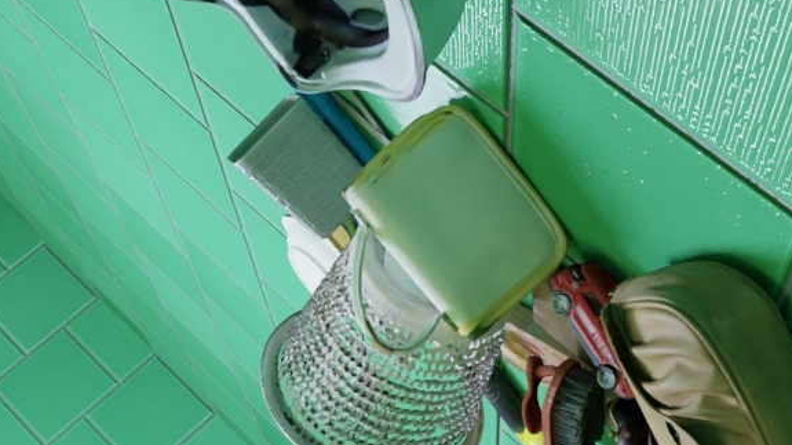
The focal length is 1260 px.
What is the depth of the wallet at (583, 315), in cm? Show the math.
Edge pixels: (590, 261), (605, 389)
True size ≈ 11.0 cm
Size in the image = √((605 - 590)² + (389 - 261)²) = 129 px
Depth = focal length · true size / size in the image = 1260 · 11.0 / 129 = 107.4 cm
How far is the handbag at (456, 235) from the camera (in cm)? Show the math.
Edge pixels: (394, 139), (529, 295)
True size ≈ 16.5 cm
Size in the image = √((529 - 394)² + (295 - 139)²) = 206 px
Depth = focal length · true size / size in the image = 1260 · 16.5 / 206 = 100.9 cm
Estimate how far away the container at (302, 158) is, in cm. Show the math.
Edge pixels: (255, 126), (349, 220)
True size ≈ 12.8 cm
Size in the image = √((349 - 255)² + (220 - 126)²) = 133 px
Depth = focal length · true size / size in the image = 1260 · 12.8 / 133 = 121.3 cm
